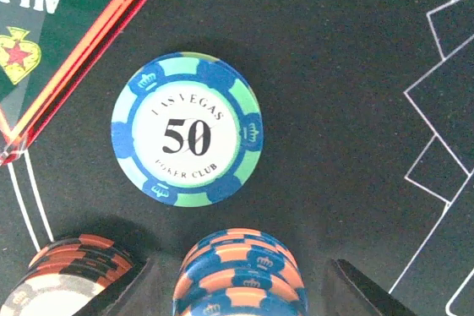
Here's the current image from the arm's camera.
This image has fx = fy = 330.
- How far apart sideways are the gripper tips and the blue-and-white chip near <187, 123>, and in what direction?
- Left by 1.5 centimeters
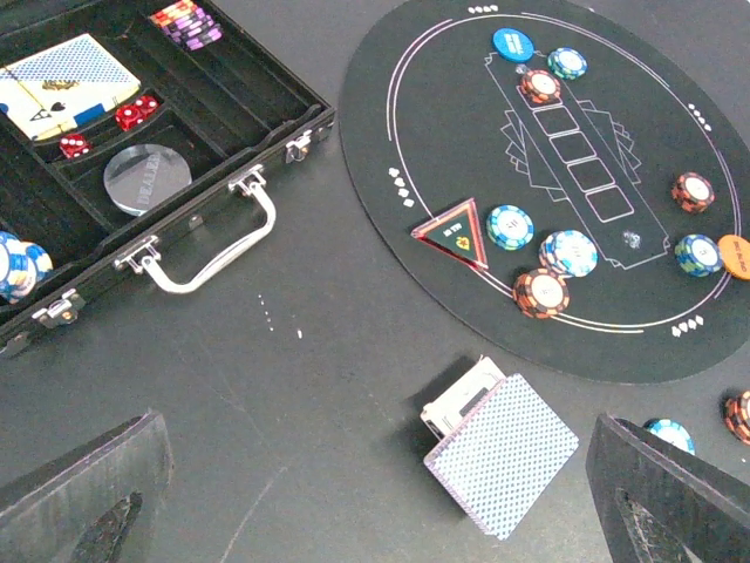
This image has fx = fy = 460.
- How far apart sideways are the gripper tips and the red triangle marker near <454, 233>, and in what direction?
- Right by 6.1 centimeters
